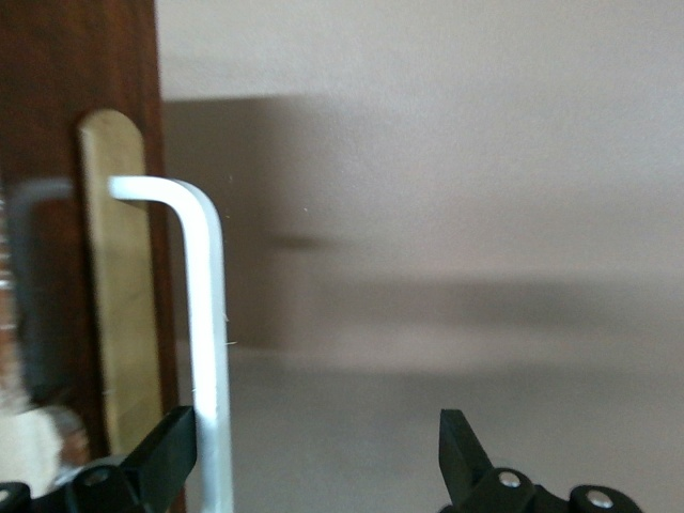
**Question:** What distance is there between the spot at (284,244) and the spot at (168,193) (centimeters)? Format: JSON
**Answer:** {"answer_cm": 15.7}

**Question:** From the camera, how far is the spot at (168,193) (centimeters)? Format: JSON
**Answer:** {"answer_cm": 12.7}

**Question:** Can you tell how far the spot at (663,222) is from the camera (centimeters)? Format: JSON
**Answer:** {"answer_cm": 24.7}

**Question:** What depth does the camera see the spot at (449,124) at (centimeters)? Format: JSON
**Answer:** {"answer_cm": 25.6}

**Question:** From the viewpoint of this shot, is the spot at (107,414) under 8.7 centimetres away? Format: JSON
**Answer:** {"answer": false}

